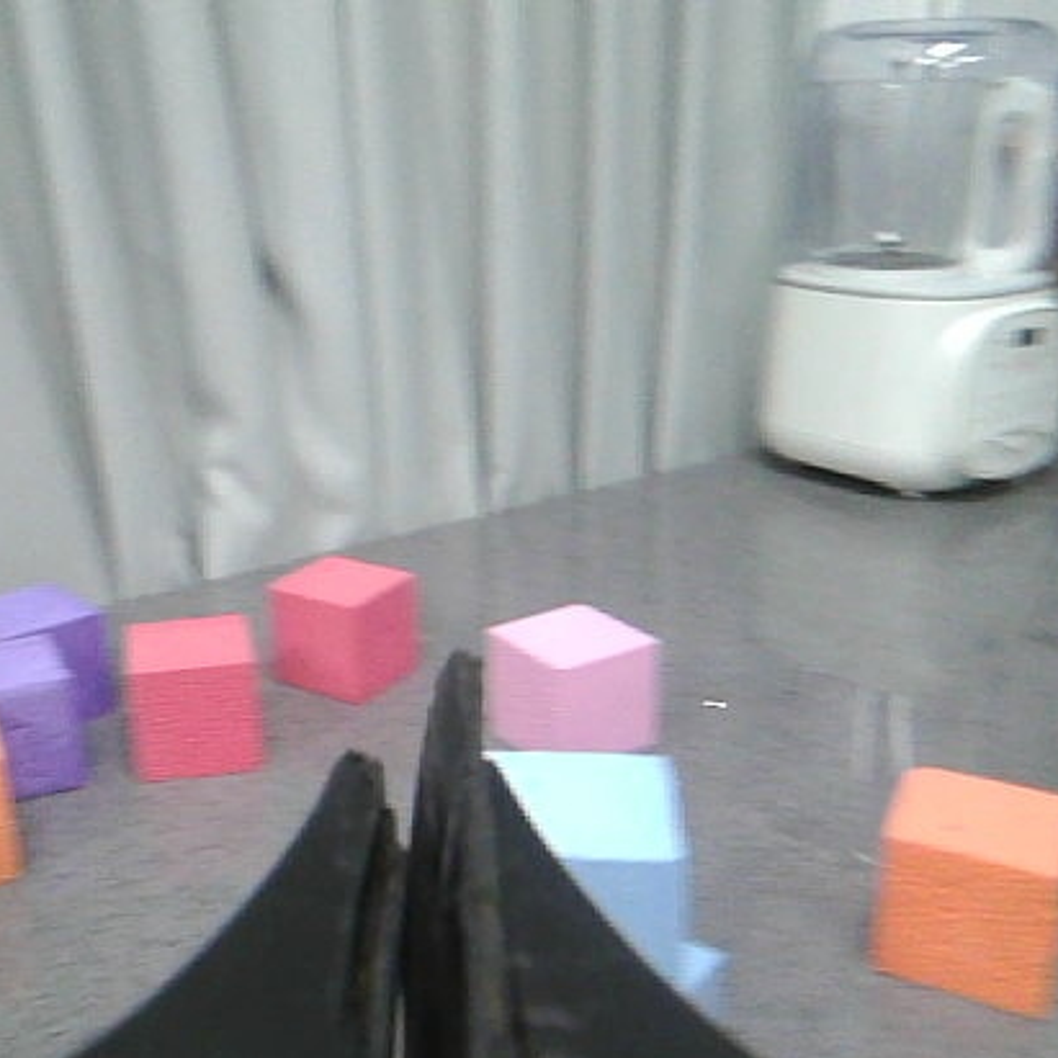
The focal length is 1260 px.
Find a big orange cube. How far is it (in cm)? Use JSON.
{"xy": [979, 850], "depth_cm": 45.6}
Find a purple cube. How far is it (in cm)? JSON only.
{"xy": [24, 680], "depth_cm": 59.9}
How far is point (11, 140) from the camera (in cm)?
74.3
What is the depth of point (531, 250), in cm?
96.9
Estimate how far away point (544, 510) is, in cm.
103.0
